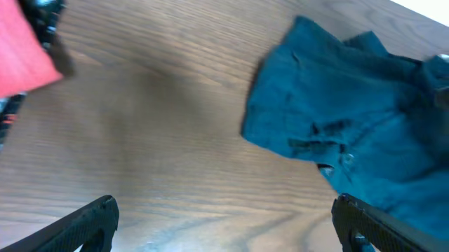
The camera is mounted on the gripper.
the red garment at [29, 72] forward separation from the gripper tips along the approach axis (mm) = 132
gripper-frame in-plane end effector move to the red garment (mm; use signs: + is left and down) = 176, -27
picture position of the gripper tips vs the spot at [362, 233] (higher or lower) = higher
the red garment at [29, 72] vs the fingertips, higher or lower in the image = higher
